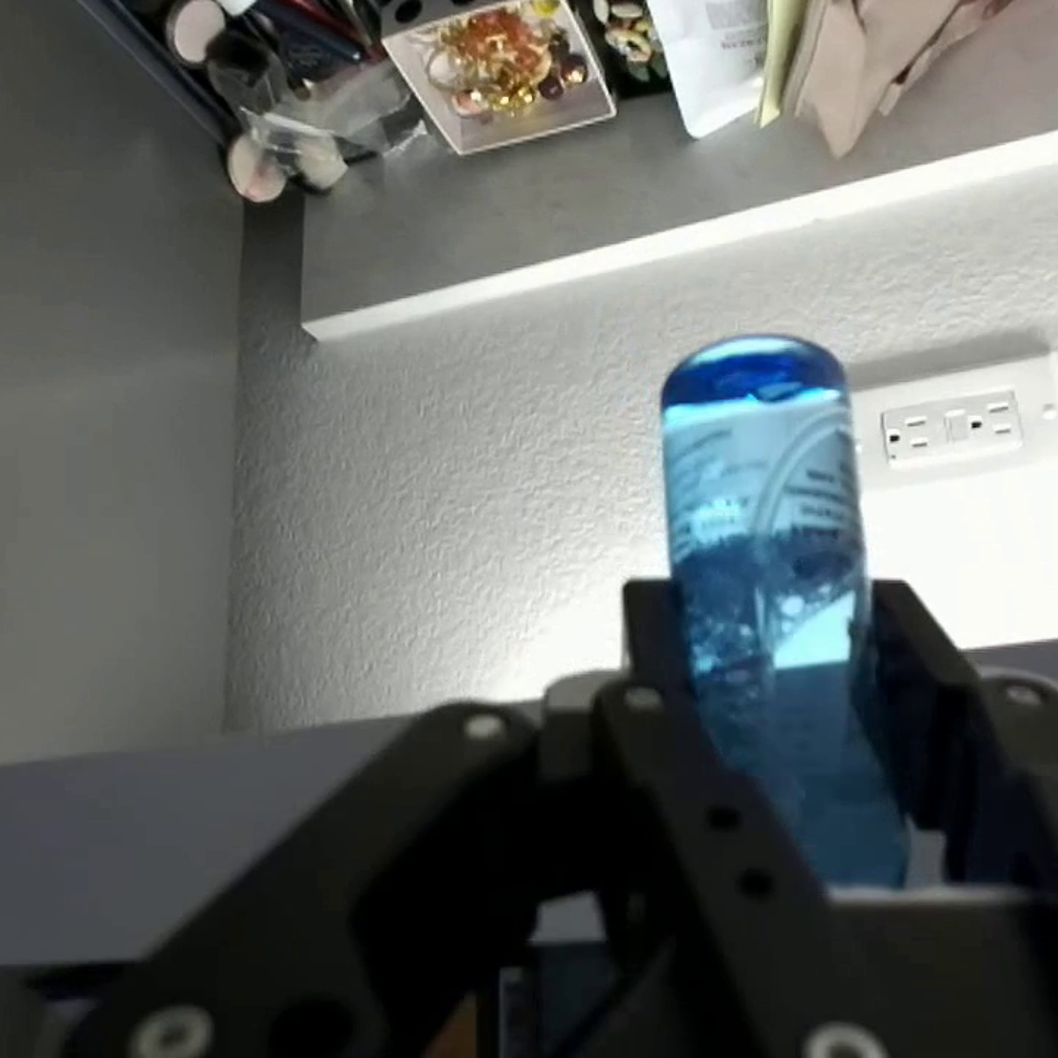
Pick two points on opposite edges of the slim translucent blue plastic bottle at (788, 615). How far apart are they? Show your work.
Physical size ≈ 2.7 cm
Endpoints: (681, 630), (871, 605)
Apparent size = √((871 − 681)² + (630 − 605)²) = 192 px
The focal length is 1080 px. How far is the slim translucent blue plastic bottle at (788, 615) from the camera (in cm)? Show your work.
Distance = focal length × physical size ÷ apparent size = 1080 × 2.7 ÷ 192 = 15.2 cm
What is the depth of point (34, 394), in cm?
52.7
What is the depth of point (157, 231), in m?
0.645
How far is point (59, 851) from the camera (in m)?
0.308
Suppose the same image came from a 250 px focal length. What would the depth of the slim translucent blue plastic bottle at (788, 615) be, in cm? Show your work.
Distance = focal length × physical size ÷ apparent size = 250 × 2.7 ÷ 192 = 3.5 cm
